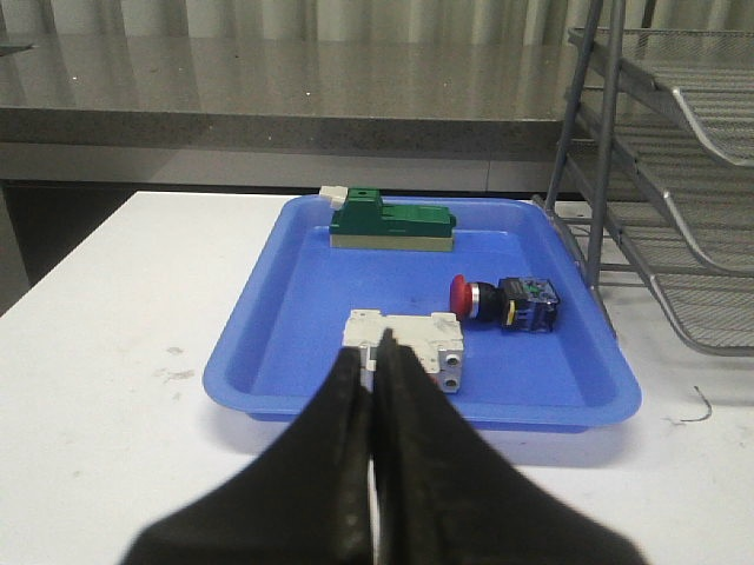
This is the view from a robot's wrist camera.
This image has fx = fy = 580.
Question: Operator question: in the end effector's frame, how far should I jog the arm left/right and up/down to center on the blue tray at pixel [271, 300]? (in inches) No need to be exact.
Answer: Left: 3 inches, then down: 5 inches.

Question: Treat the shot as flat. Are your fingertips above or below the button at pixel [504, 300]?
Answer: Below.

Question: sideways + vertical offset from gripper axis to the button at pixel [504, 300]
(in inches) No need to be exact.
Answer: Right: 4 inches, then down: 4 inches.

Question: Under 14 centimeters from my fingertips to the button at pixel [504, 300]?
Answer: No.

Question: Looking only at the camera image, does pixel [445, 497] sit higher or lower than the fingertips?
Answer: Lower.

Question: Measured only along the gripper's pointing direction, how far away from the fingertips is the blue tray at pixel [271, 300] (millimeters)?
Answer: 312 millimeters.

